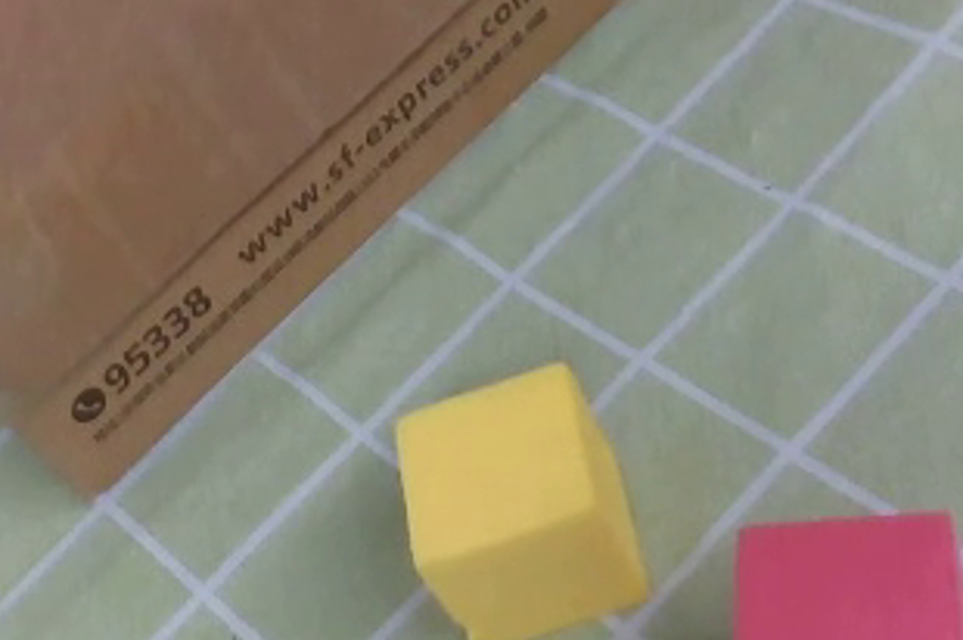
Q: Using screen coordinates where y increases downward, is the dy needed to move a cursor from the pink cube seen at (852, 632) to the yellow block seen at (520, 529) positive or negative?
A: negative
B: positive
A: A
Q: If this photo were flipped upside down, would the pink cube seen at (852, 632) appear above the yellow block seen at (520, 529)?
A: no
B: yes
A: B
